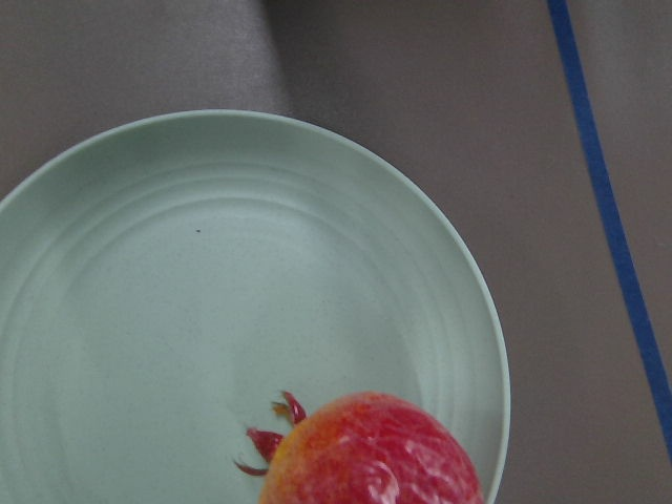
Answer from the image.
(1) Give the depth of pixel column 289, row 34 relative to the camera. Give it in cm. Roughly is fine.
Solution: Roughly 24 cm.
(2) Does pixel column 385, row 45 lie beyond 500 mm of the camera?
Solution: Nope.
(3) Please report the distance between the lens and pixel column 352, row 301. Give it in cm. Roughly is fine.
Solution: Roughly 22 cm.
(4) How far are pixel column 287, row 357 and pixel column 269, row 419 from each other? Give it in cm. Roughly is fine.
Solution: Roughly 3 cm.
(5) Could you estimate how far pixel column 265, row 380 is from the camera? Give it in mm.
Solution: Roughly 213 mm.
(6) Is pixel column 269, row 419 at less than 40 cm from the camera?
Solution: Yep.
